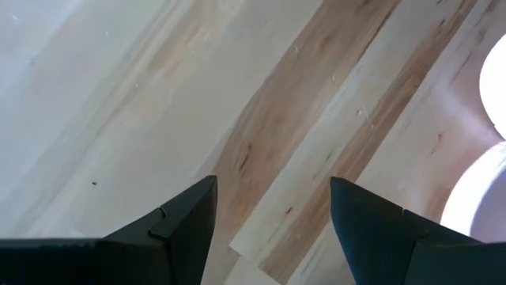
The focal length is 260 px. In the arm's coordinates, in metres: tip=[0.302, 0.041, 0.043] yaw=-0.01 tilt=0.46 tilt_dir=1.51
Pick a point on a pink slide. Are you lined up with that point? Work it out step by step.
Pink slide: at (482, 190)
Spot straight below the gripper: (268, 184)
Offset right in the picture ≈ 0.122 m
Offset up in the picture ≈ -0.003 m
Picture right, in the arm's axes = (cos(yaw), sin(yaw)) = (cos(-0.01), sin(-0.01)) = (1.000, -0.010)
Picture up, in the arm's axes = (-sin(yaw), cos(yaw)) = (0.010, 1.000)
Move = offset right × picture right + offset up × picture up = 0.122 × (1.000, -0.010) + (-0.003) × (0.010, 1.000) = (0.122, -0.004) m
Goal = tip + move = (0.302, 0.041) + (0.122, -0.004) = (0.424, 0.037) m
Length of the move = √(0.122² + (-0.004)²) = 0.122 m
Lined up (within 0.02 m)? 0.122 ≥ 0.02, so no
